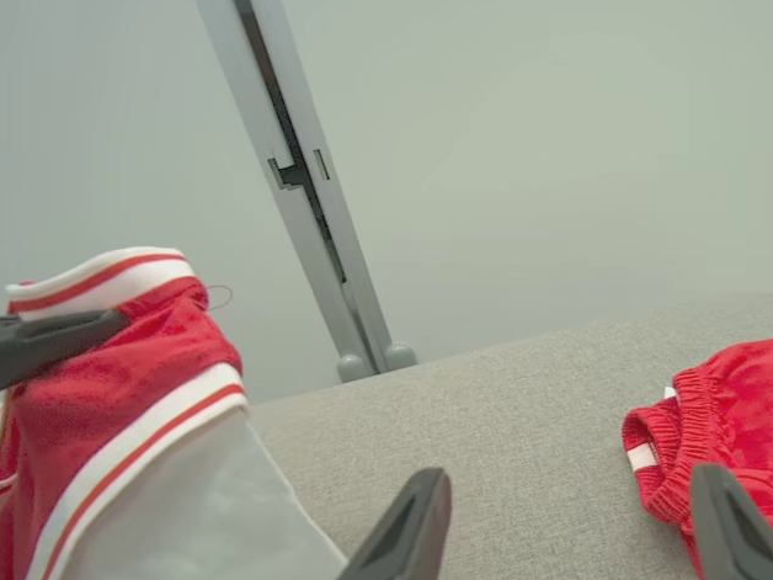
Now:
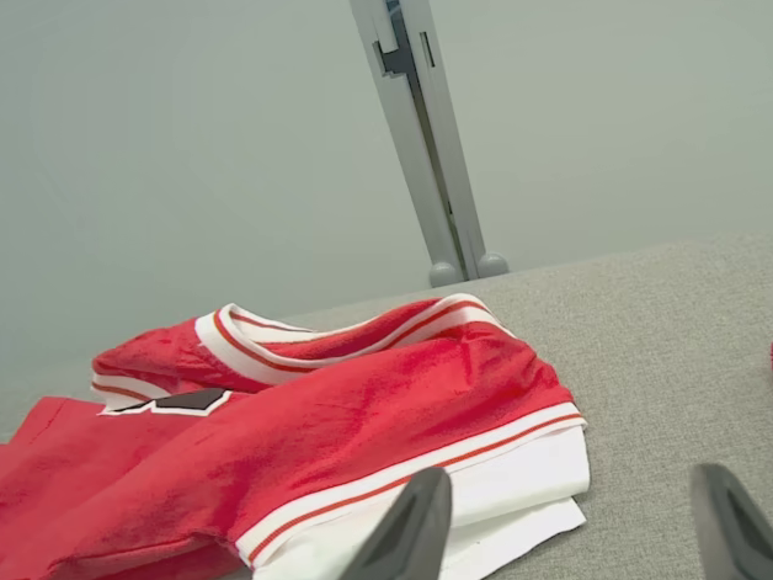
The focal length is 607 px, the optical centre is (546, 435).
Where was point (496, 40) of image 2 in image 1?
[387, 154]
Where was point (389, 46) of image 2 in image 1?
[285, 162]
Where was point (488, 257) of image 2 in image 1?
[394, 347]
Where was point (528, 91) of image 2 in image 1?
[421, 198]
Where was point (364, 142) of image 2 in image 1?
[267, 248]
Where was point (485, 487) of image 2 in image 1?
out of view
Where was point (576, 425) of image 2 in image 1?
hidden
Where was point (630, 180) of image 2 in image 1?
[523, 271]
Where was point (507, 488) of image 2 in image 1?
hidden
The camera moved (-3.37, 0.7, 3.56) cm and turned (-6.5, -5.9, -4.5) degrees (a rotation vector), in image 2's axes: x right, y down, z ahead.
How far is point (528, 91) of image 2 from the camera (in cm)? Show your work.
In image 1: (421, 198)
Lens distortion: small
Without the rotation = (421, 198) rotated by (6.5, 5.9, 4.5) degrees = (502, 112)
Disparity in x = 502 - 528 = -26 px
Pixels from centre = 502 - 546 = -44 px
Depth = (focal length * move right - pixels from centre * move ahead) / disparity = (607 * (-3.37) - (-44) * 3.56) / (-26) = (-2045.59 - (-156.64)) / (-26) = -1888.95 / (-26) = 72.7 cm
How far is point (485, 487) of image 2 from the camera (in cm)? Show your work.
In image 1: out of view, so can't triangulate
Estimated depth ≈ 26.2 cm
